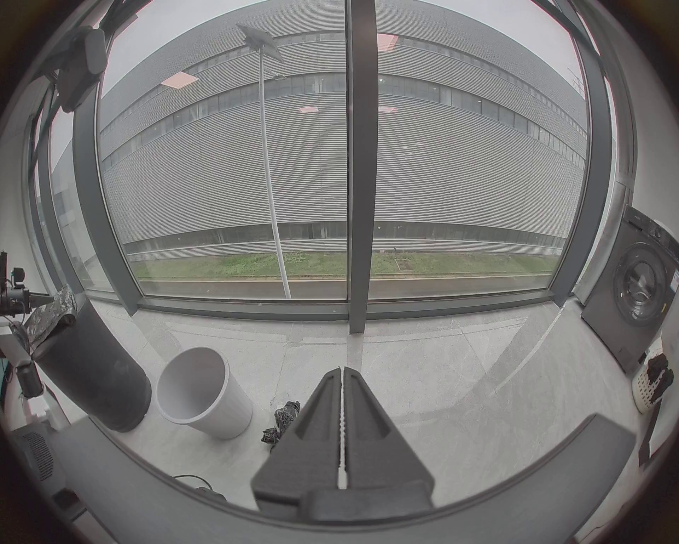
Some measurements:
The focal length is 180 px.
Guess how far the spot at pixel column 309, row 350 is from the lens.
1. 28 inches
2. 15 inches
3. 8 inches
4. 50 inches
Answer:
1
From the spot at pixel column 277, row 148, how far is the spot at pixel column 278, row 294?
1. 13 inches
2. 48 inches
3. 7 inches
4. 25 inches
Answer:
4
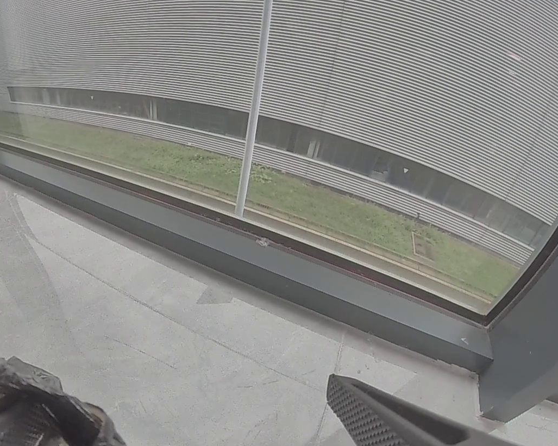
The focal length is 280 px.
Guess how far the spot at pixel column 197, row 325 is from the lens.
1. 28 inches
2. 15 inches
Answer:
2
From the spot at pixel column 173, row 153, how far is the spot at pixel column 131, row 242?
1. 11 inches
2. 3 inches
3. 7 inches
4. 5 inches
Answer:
3
